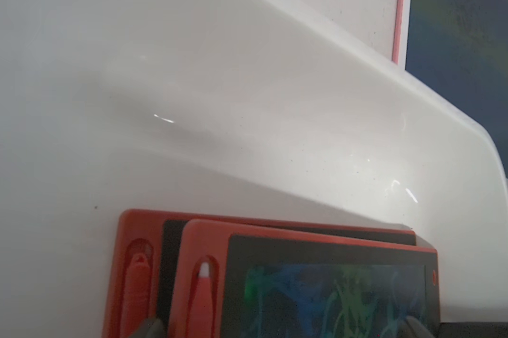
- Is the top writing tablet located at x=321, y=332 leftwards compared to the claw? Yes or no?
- no
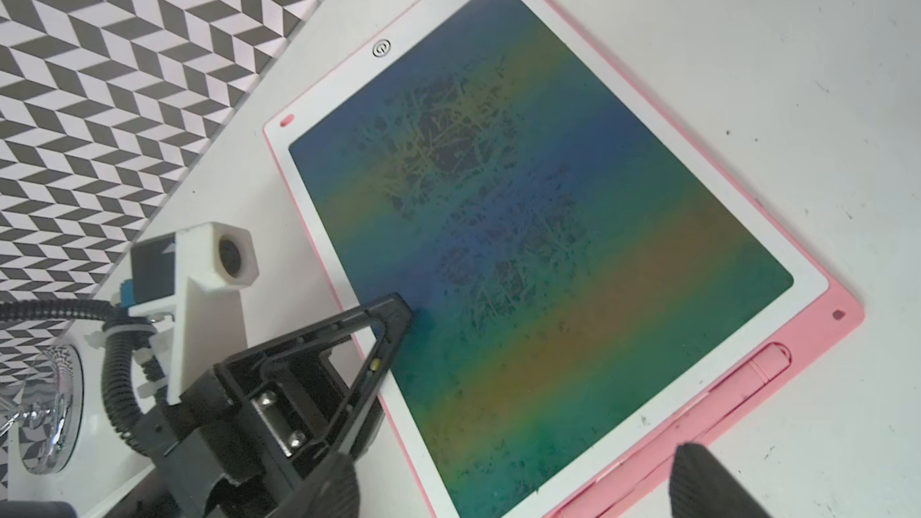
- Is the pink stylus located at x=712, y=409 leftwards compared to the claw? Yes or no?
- no
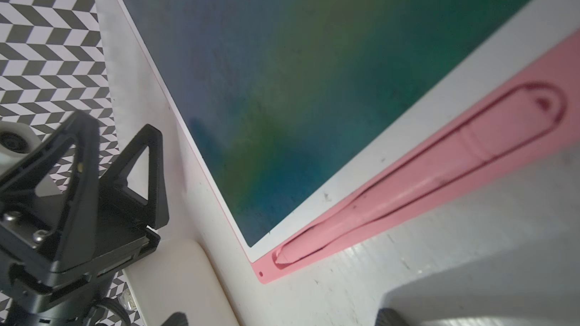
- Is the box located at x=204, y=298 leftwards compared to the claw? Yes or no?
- yes
